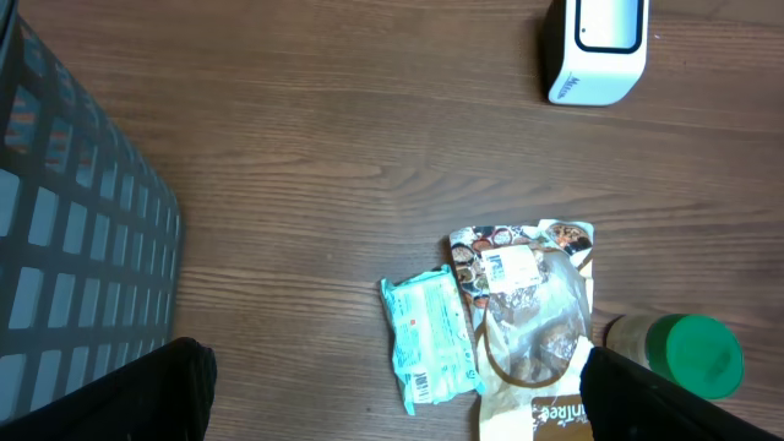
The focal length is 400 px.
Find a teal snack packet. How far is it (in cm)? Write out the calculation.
Pixel: (429, 337)
Endpoints: (413, 277), (444, 401)
Span in the image = √((444 − 413)² + (401 − 277)²) = 128 px
Real span ≈ 11.4 cm
Distance from the camera = focal length × real span / span in the image = 400 × 11.4 / 128 = 35.6 cm
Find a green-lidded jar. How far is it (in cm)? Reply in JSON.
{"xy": [686, 353], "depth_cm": 31.7}
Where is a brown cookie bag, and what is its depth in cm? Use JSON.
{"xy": [533, 320], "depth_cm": 36.9}
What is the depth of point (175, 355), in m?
0.084
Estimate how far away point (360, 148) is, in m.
0.429
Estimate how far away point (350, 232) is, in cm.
40.6
